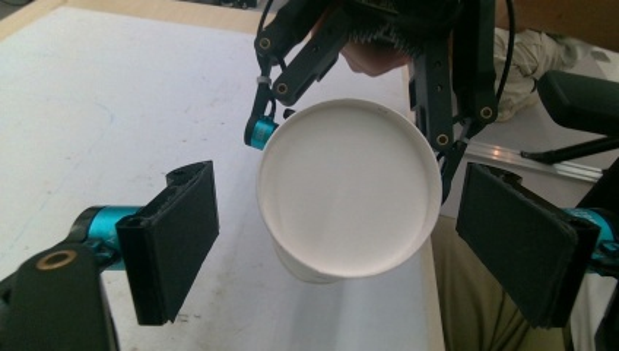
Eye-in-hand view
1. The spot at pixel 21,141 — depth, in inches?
The spot at pixel 21,141 sits about 11.3 in away.
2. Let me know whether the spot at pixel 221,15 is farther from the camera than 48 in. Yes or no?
No.
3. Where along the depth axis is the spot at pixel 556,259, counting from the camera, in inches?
The camera is 2.5 in from the spot at pixel 556,259.
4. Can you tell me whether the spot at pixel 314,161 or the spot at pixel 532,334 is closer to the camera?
That would be the spot at pixel 314,161.
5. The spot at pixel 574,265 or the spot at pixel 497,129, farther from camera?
It would be the spot at pixel 497,129.
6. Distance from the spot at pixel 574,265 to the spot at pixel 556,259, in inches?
Estimated: 0.1 in.
